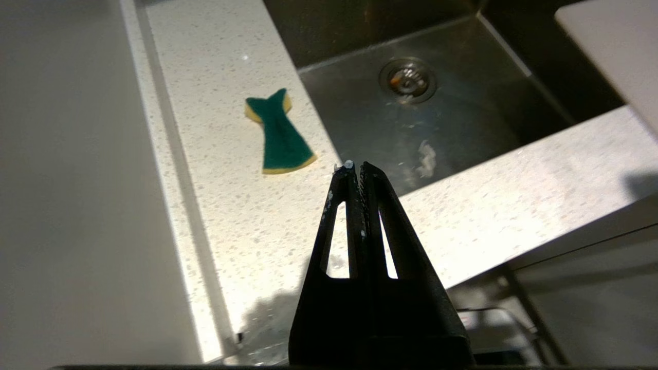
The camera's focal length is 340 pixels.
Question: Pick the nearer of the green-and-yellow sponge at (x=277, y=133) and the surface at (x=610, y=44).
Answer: It's the green-and-yellow sponge at (x=277, y=133).

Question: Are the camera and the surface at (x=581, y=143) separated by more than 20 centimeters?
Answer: yes

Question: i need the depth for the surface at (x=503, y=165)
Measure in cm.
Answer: 34.1 centimeters, roughly.

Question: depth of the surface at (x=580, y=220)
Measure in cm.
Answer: Somewhere near 32.1 centimeters.

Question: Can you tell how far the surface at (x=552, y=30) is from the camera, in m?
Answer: Maybe 0.606 meters.

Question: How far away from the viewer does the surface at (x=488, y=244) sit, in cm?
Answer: Approximately 30.7 centimeters.

